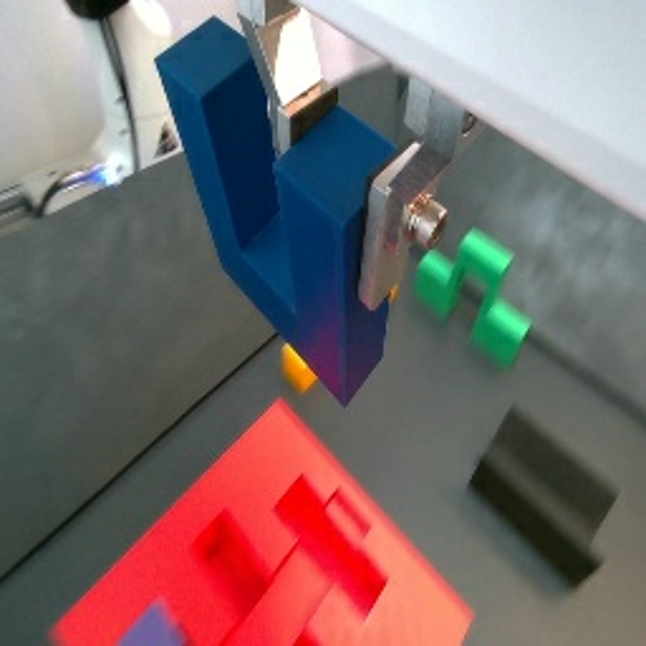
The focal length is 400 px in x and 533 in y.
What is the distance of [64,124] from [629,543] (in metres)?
0.985

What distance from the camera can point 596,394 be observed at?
52.5cm

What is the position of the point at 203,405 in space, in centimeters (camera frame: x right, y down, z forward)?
(-13.4, 7.1, 47.2)

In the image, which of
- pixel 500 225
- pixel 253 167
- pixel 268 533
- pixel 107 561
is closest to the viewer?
pixel 253 167

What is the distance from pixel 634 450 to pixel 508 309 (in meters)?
0.201

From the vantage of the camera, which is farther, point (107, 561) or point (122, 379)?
point (122, 379)

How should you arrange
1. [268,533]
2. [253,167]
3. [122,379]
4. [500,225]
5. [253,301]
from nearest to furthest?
[253,167] < [253,301] < [268,533] < [122,379] < [500,225]

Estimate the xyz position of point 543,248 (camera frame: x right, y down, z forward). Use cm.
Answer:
(33.6, -8.5, 57.7)

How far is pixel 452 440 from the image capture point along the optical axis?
47.2cm

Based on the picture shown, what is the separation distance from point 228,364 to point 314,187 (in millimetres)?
389

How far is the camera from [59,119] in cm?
73.1

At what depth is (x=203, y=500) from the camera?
1.158 ft

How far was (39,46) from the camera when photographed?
66.6cm

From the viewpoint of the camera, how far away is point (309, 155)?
12.9 cm

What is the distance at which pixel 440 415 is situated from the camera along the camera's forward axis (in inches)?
19.30

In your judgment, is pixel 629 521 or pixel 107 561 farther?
pixel 629 521

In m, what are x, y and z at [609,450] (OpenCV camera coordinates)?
(0.360, 0.115, 0.479)

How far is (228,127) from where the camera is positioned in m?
0.160

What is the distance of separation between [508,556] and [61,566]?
0.436m

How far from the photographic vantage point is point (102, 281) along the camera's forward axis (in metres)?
0.411

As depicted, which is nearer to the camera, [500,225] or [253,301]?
[253,301]

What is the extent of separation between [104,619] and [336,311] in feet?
0.924

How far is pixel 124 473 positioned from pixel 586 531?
49.1 centimetres
